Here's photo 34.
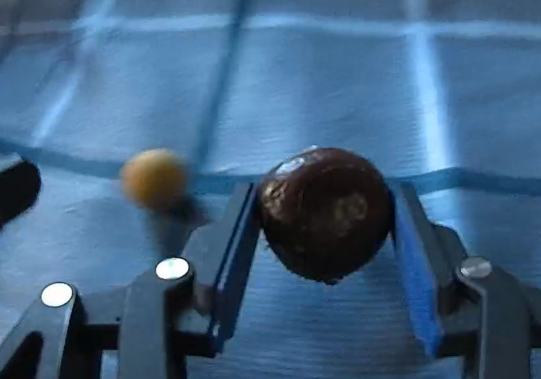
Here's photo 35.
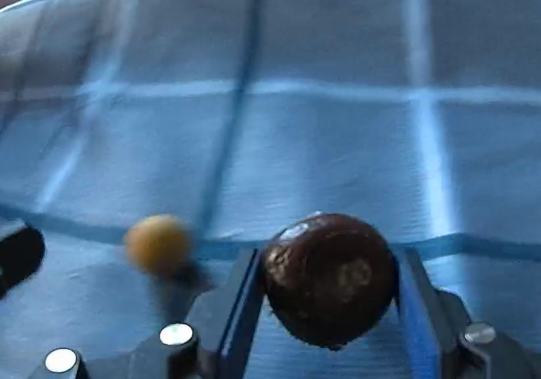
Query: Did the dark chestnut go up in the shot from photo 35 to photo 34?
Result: yes
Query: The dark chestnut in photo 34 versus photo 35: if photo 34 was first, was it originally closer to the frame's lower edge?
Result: no
